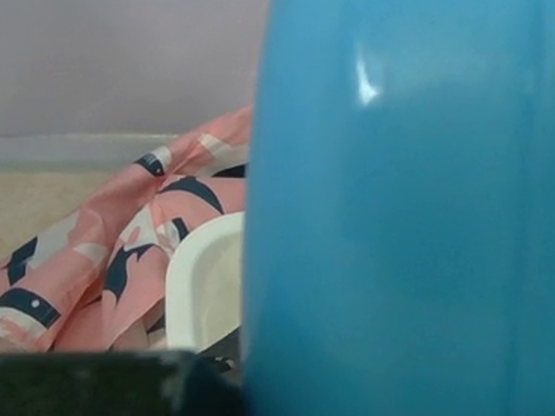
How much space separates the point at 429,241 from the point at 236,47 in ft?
1.751

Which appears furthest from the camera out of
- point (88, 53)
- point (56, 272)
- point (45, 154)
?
point (45, 154)

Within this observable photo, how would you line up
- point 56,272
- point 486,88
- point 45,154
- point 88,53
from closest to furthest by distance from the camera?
point 486,88, point 56,272, point 88,53, point 45,154

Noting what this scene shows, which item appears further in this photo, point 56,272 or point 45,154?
point 45,154

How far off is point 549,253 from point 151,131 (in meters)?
0.608

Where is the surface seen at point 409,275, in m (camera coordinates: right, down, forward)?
(0.013, 0.007, 0.063)

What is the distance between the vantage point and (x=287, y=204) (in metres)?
0.071

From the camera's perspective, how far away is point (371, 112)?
64 millimetres

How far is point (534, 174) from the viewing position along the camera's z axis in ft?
0.199

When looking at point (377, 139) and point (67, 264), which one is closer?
point (377, 139)

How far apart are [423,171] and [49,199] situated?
1.965ft

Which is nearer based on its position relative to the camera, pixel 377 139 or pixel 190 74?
pixel 377 139

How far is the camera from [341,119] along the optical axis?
0.065m

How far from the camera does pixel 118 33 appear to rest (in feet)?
1.844

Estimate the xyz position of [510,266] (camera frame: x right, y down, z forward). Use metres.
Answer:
(0.023, 0.006, 0.061)

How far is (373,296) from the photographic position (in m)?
0.065

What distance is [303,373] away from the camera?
2.76 inches

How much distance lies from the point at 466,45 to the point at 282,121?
0.021 m

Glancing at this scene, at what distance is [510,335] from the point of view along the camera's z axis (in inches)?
2.41

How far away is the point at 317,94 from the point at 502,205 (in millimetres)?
22

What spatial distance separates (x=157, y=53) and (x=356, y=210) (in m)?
0.542

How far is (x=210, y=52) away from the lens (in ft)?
1.895

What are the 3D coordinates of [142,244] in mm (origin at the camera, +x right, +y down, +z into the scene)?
(-89, 24, 468)
